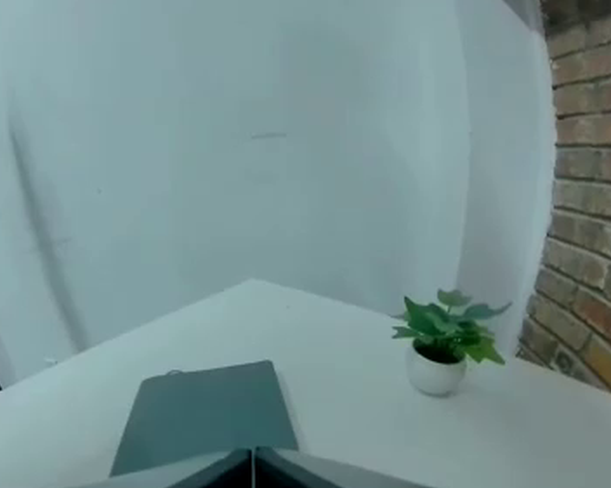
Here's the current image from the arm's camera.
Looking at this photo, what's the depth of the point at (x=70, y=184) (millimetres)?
Approx. 594 millimetres

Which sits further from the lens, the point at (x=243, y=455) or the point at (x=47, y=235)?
The point at (x=47, y=235)

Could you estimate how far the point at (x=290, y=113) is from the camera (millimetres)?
Approx. 596 millimetres

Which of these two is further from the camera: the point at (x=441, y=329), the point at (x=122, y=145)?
The point at (x=122, y=145)

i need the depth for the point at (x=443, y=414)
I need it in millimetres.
Approx. 206 millimetres

